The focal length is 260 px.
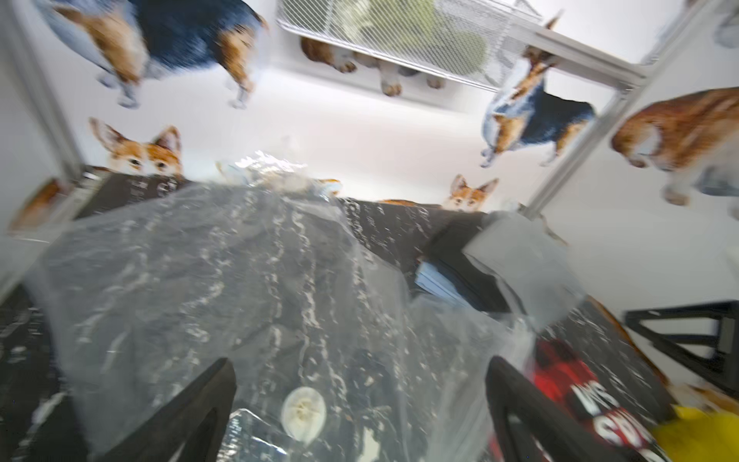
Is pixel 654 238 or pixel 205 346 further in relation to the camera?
pixel 654 238

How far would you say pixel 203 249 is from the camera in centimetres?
42.8

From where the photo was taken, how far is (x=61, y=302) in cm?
32.6

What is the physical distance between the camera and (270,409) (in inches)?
11.90

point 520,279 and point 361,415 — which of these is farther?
point 520,279

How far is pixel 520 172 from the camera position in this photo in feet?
2.65

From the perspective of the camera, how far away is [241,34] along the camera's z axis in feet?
1.39

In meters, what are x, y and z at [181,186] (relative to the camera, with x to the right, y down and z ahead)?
(-0.374, -0.077, 0.531)

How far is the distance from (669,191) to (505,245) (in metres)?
0.40

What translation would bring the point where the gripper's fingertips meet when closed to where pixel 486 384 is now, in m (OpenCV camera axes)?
(0.046, 0.005, 0.002)

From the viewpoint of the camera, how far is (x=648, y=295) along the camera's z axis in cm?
55.7

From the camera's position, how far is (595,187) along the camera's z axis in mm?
648

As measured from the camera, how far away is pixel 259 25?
42.1 cm

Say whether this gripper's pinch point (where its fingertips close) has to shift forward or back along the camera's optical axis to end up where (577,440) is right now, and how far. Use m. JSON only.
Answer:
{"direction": "back", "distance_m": 0.035}

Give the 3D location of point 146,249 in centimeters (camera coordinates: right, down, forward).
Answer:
(-34.5, 3.4, 41.0)

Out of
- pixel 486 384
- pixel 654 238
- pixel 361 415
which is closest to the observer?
pixel 486 384

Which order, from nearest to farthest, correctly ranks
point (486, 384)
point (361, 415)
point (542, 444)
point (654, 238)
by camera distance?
1. point (542, 444)
2. point (486, 384)
3. point (361, 415)
4. point (654, 238)

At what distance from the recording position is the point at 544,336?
0.52 m

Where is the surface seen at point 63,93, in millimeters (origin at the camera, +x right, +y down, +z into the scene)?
(-480, -200, 411)

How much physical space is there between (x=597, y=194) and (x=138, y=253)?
975mm

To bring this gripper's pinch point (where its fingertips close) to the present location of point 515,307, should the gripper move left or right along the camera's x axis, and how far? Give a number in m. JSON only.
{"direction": "right", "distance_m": 0.248}

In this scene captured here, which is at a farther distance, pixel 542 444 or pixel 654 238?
pixel 654 238

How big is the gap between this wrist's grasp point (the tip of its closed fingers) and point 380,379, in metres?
0.30

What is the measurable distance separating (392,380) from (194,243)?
373 millimetres

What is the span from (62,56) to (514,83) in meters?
0.83

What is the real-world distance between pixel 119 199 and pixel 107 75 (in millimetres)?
188

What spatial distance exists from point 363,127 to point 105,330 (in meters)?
0.54
